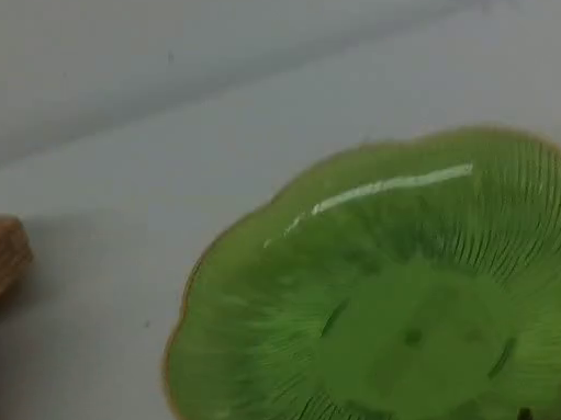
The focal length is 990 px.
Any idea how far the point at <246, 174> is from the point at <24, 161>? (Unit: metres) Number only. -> 0.238
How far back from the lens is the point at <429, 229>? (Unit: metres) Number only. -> 0.561
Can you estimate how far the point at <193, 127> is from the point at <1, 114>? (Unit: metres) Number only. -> 0.171
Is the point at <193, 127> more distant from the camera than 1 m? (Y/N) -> N.
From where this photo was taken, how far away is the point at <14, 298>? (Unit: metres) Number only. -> 0.684
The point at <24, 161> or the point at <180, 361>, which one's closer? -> point at <180, 361>
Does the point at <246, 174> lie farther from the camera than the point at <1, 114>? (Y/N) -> N.
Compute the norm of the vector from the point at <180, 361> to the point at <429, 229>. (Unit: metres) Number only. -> 0.158
